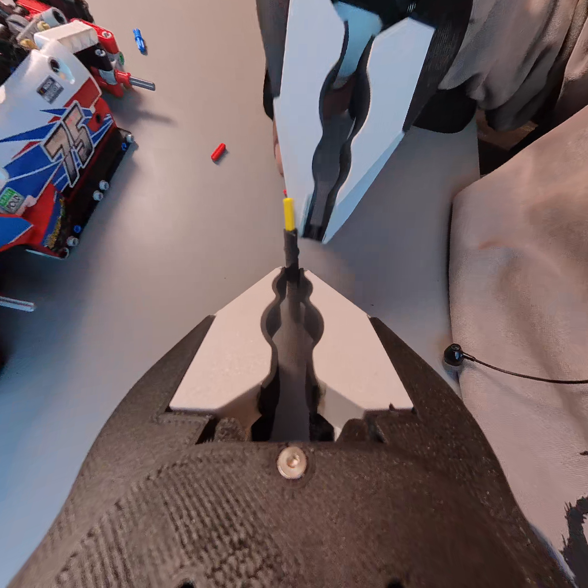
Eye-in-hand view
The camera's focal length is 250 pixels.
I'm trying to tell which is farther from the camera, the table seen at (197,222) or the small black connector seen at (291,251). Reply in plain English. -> Between the table seen at (197,222) and the small black connector seen at (291,251), the object deeper in the scene is the table.
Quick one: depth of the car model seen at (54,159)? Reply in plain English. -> Measured from the camera, the car model seen at (54,159) is 12.5 cm away.
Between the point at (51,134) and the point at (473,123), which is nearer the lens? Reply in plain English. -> Checking the point at (473,123) against the point at (51,134), the one with less depth is the point at (51,134).
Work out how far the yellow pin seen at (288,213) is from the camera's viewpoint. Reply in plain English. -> The depth of the yellow pin seen at (288,213) is 12.7 cm.
